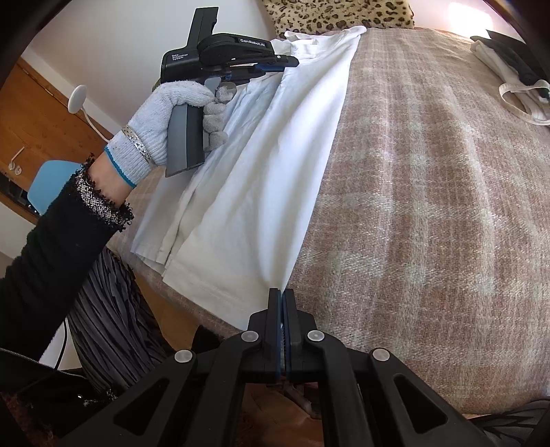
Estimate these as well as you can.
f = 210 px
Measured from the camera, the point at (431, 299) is 0.091 meters away.
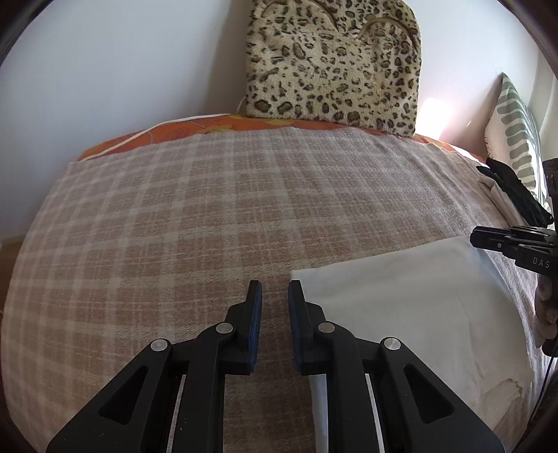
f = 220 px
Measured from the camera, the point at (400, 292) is 0.124 meters away.
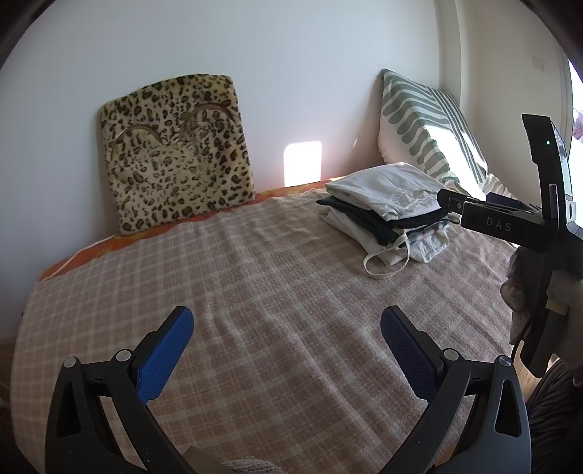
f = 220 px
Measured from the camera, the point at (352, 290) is 0.325 meters away.
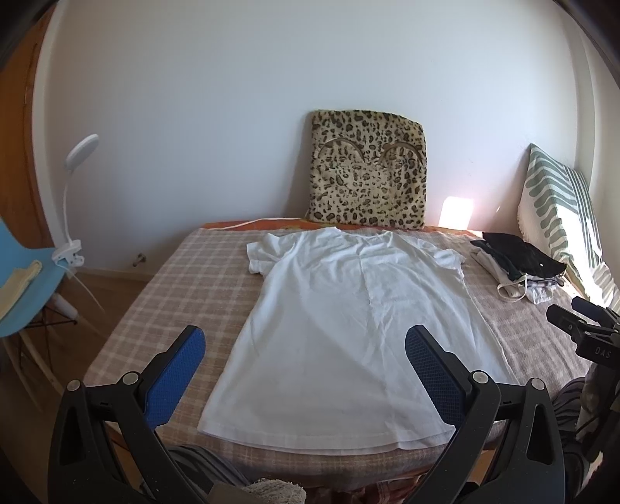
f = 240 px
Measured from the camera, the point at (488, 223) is 0.798 meters away.
